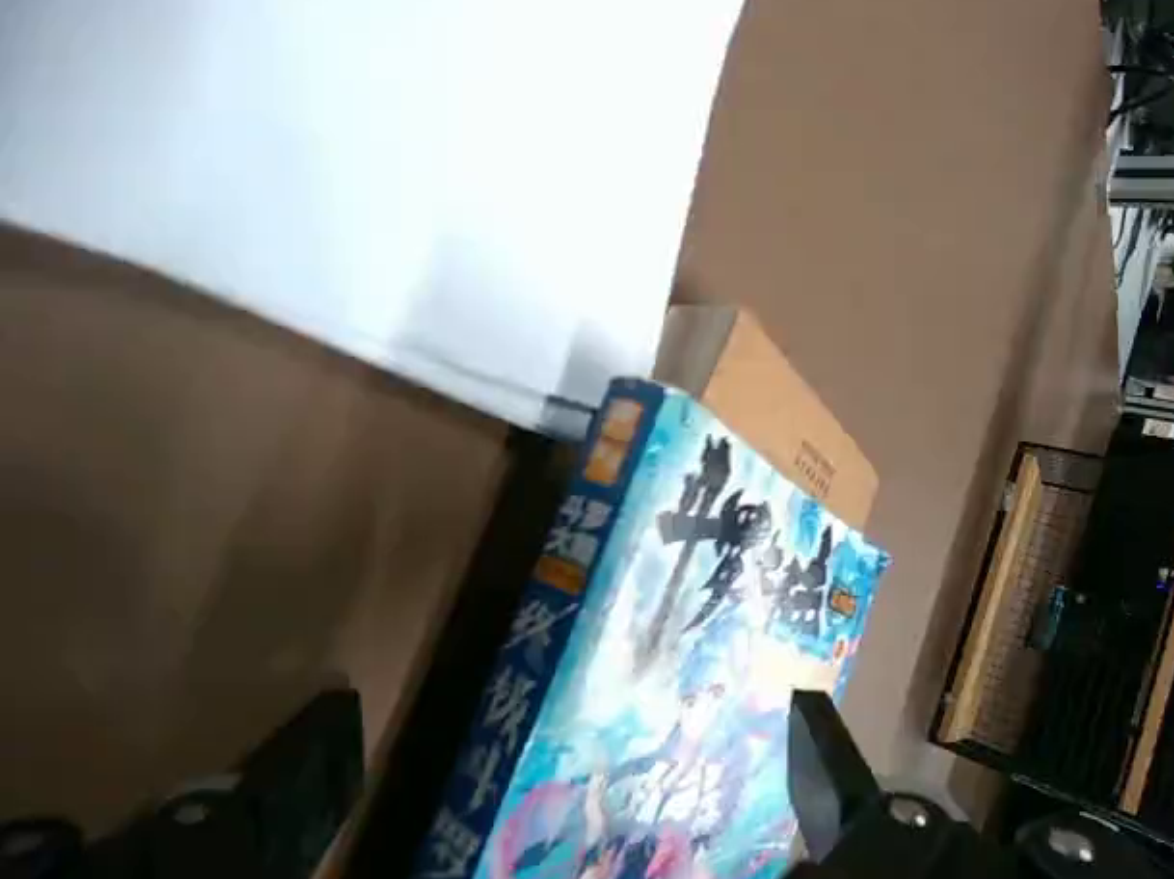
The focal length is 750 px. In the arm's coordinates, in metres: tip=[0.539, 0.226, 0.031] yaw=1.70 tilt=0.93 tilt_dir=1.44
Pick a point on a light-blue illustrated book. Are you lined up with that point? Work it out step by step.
Light-blue illustrated book: pixel (675, 739)
Where the gripper would land if it went straight down: (580, 702)
Offset right in the image ≈ 0.026 m
Offset up in the image ≈ -0.023 m
Image right, in the arm's axes = (cos(yaw), sin(yaw)) = (cos(1.70), sin(1.70)) = (-0.129, 0.992)
Image up, in the arm's axes = (-sin(yaw), cos(yaw)) = (-0.992, -0.129)
Move = offset right × image right + offset up × image up = 0.026 × (-0.129, 0.992) + (-0.023) × (-0.992, -0.129) = (0.019, 0.029) m
Goal = tip + move = (0.539, 0.226) + (0.019, 0.029) = (0.558, 0.255) m
Distance to move = √(0.019² + 0.029²) = 0.035 m
Lined up (within 0.02 m)? 0.035 ≥ 0.02, so no
